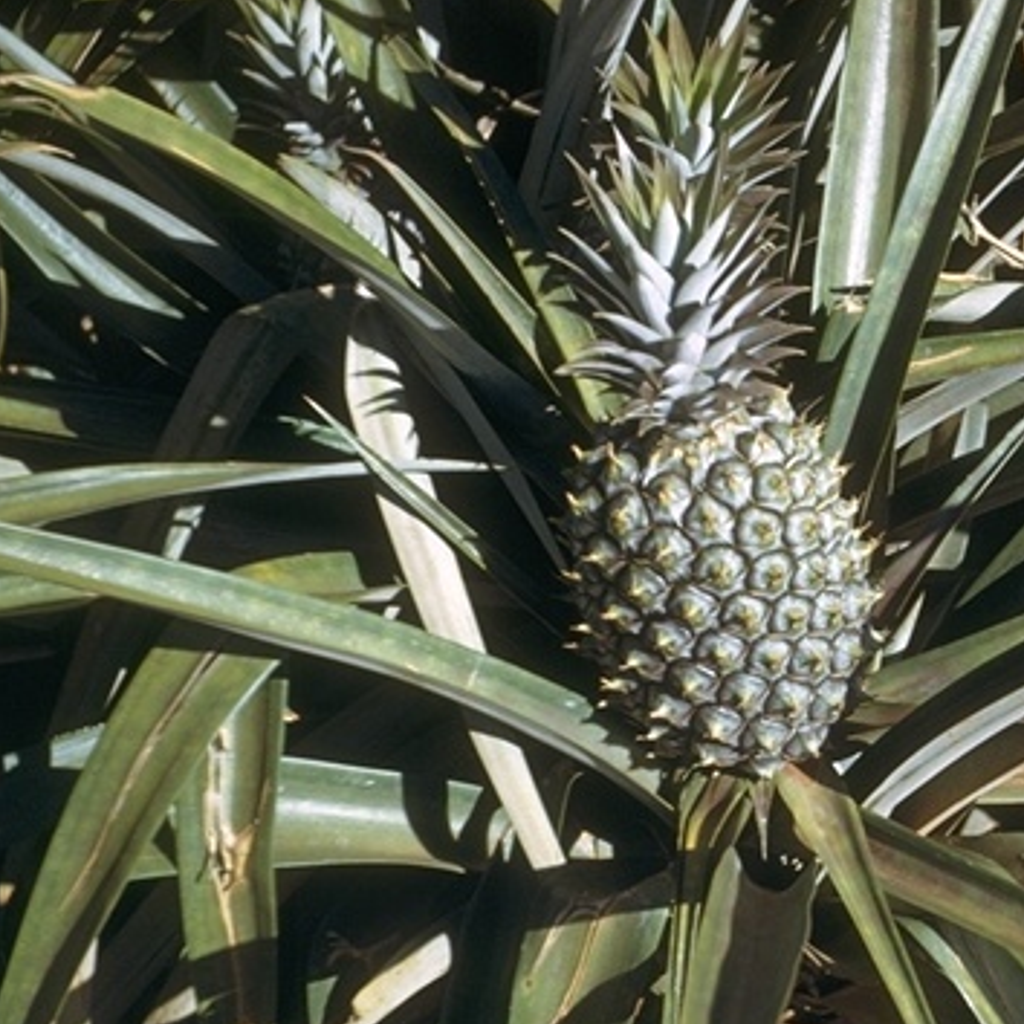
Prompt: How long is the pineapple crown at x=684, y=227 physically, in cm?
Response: 16.3cm or so.

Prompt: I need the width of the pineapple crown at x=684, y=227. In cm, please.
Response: Approximately 8.9cm.

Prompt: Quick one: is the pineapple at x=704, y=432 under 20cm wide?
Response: yes

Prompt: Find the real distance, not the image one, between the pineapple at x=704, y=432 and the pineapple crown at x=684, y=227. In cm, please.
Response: approx 8.7cm

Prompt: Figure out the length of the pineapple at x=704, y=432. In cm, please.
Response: About 31.4cm.

